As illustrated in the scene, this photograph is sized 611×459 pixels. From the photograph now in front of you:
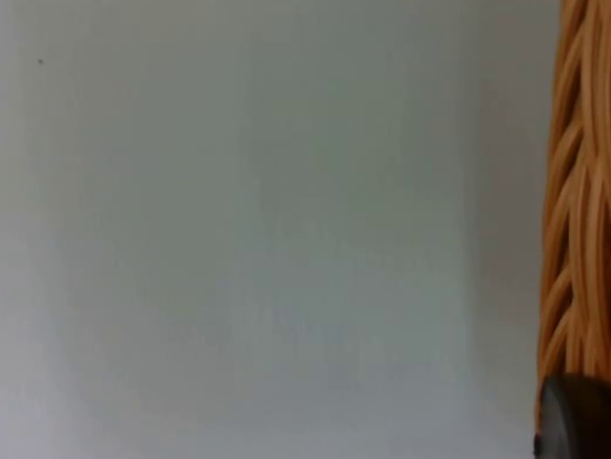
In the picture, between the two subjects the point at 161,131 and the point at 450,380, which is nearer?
the point at 161,131

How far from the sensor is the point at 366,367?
0.271 m

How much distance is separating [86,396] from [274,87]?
12.1 centimetres

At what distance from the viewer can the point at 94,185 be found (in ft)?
0.775

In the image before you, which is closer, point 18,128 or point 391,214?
point 18,128

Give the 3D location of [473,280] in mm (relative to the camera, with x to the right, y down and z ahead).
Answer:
(66, 20, 282)

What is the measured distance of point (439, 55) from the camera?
268 millimetres

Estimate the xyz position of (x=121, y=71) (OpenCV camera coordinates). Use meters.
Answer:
(-0.059, -0.051, 0.235)

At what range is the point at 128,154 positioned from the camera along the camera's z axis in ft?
0.782

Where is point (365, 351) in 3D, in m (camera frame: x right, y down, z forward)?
(0.023, 0.046, 0.270)

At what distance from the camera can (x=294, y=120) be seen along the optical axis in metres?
0.254

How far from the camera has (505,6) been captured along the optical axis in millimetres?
274

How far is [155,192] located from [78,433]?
8.3 centimetres

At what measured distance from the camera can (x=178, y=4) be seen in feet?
0.783

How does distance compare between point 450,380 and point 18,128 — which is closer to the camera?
point 18,128

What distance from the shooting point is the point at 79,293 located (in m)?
0.238

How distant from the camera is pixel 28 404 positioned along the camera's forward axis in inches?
9.31

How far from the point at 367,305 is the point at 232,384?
5.7 centimetres

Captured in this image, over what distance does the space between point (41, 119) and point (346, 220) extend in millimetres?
107

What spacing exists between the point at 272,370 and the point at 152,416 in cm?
4.3

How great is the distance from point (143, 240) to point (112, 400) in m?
0.054
